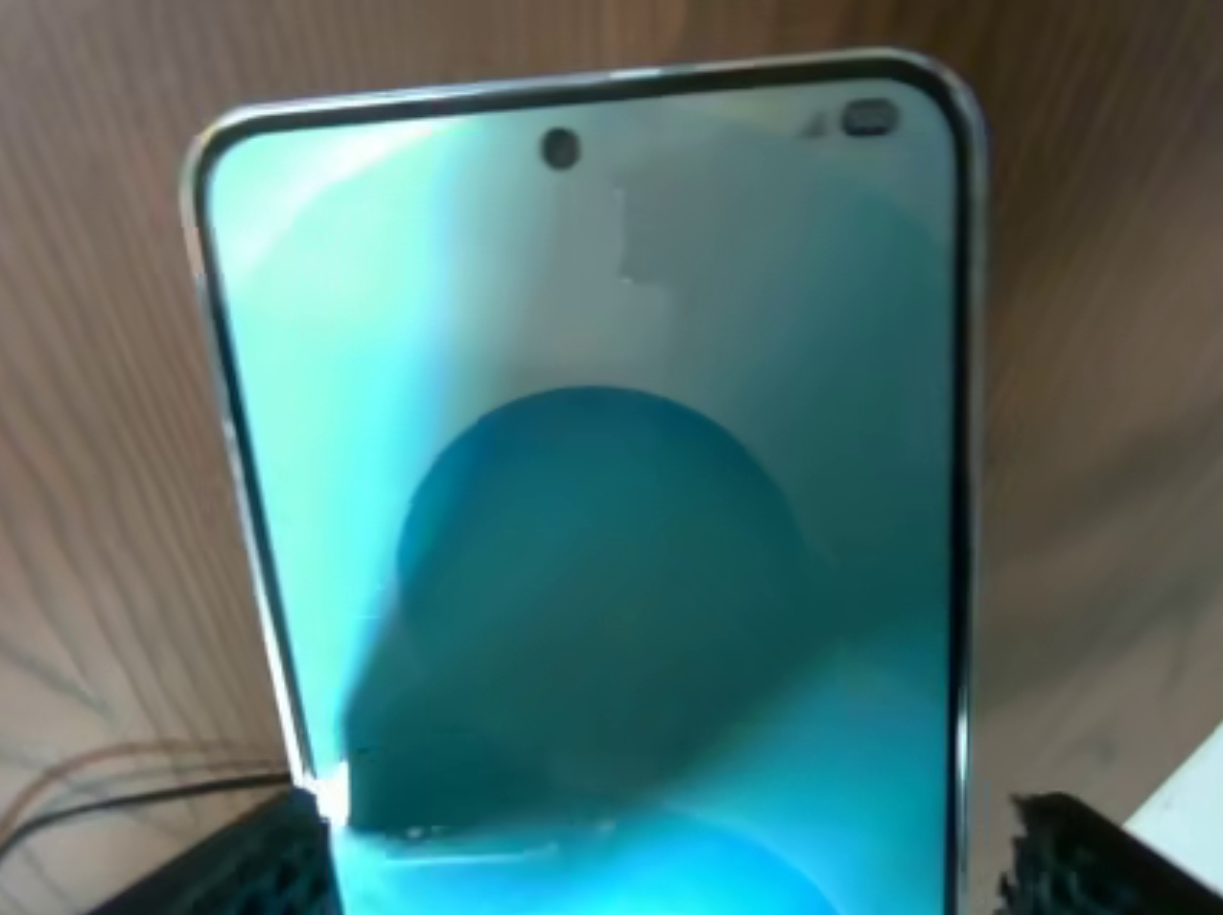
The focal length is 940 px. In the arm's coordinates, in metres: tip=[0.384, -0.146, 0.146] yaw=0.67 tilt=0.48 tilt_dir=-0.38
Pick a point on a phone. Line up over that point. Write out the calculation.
Phone: at (594, 294)
Spot straight below the gripper: (659, 847)
Gap right in the image: about 0.001 m
Gap up in the image: about 0.046 m
Image right, in the arm's axes = (cos(yaw), sin(yaw)) = (cos(0.67), sin(0.67)) = (0.784, 0.621)
Image up, in the arm's axes = (-sin(yaw), cos(yaw)) = (-0.621, 0.784)
Move = gap right * image right + gap up * image up = 0.001 * (0.784, 0.621) + 0.046 * (-0.621, 0.784) = (-0.028, 0.037) m
New position = tip + move = (0.384, -0.146) + (-0.028, 0.037) = (0.356, -0.109) m
Distance to move = sqrt((-0.028)^2 + 0.037^2) = 0.046 m
Lined up to begin with (within 0.02 m)? 0.046 >= 0.02, so no
